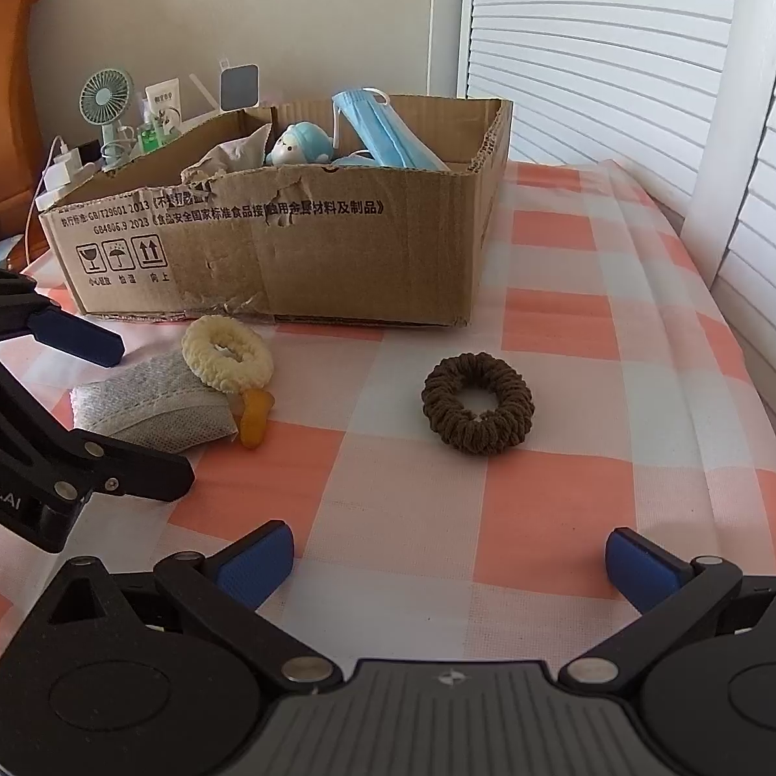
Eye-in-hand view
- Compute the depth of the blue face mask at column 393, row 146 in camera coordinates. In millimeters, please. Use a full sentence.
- Seen from the camera, the blue face mask at column 393, row 146 lies at a depth of 286 millimeters.
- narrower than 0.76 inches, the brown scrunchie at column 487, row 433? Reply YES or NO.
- NO
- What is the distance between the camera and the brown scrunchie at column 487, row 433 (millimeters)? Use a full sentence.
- In this image, the depth of the brown scrunchie at column 487, row 433 is roughly 170 millimeters.
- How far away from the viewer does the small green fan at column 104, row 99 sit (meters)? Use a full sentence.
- The distance between the lens and the small green fan at column 104, row 99 is 0.518 meters.
